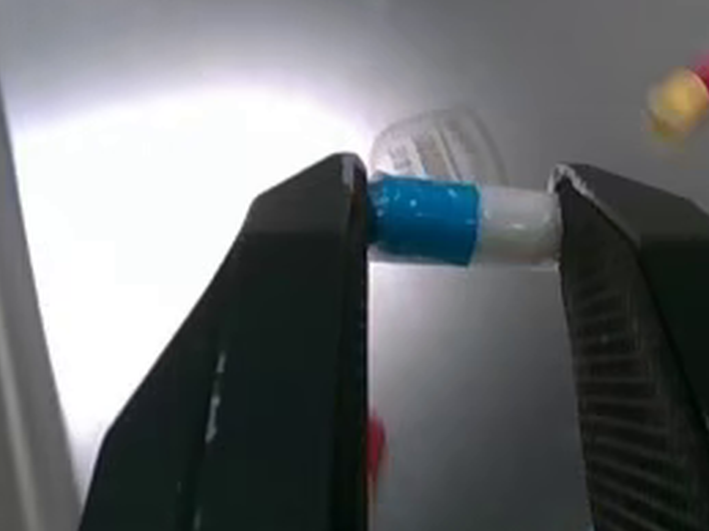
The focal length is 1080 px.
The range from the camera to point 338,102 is 0.196m.
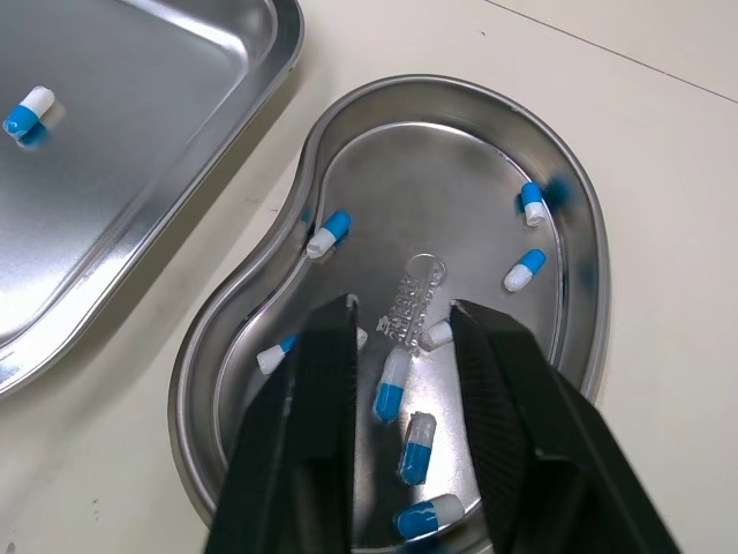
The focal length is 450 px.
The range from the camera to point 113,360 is 0.141m.
